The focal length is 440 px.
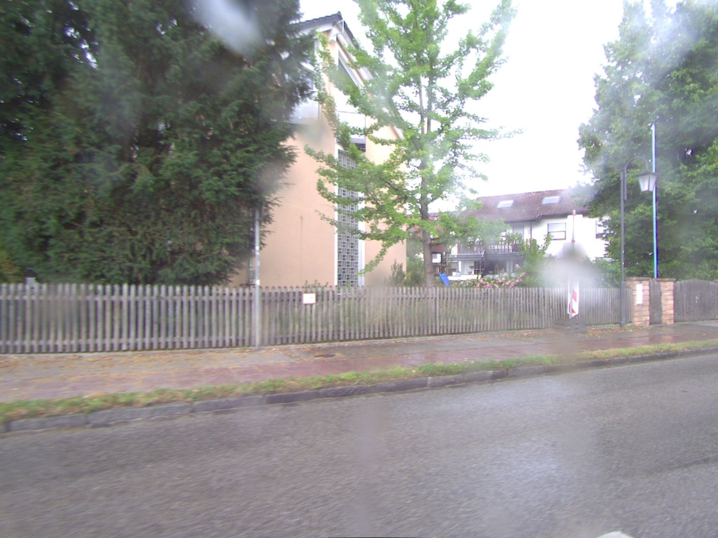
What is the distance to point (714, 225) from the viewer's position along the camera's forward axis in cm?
1587

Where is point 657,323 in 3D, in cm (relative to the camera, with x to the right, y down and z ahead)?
(896, 157, 1290)

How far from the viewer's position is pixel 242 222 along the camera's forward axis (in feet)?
26.6

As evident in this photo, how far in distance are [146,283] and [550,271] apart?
11193 mm

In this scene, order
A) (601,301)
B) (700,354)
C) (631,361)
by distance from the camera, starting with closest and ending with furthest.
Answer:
(631,361) < (700,354) < (601,301)

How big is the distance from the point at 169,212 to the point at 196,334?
1.94 metres

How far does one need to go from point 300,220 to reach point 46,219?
946 centimetres

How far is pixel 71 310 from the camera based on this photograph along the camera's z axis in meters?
7.69

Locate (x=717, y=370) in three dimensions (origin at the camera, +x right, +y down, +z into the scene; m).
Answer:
(5.59, 1.53, 6.66)

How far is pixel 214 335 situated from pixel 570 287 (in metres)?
8.65

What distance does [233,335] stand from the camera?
755 centimetres

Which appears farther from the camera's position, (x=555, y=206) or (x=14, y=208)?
(x=555, y=206)

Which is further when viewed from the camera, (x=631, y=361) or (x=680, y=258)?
(x=680, y=258)

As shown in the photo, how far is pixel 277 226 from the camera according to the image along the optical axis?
14.9 meters

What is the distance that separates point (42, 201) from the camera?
6562mm

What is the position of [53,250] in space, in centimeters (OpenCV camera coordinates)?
(-457, -26, 681)

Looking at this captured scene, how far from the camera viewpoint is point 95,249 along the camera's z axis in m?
7.05

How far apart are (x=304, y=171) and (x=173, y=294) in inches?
374

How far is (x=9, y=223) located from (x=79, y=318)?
1.93 m

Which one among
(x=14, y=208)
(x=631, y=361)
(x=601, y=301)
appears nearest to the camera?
(x=14, y=208)

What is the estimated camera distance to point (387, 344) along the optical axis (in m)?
8.54

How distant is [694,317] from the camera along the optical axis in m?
14.7

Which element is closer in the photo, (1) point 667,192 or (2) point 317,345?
(2) point 317,345
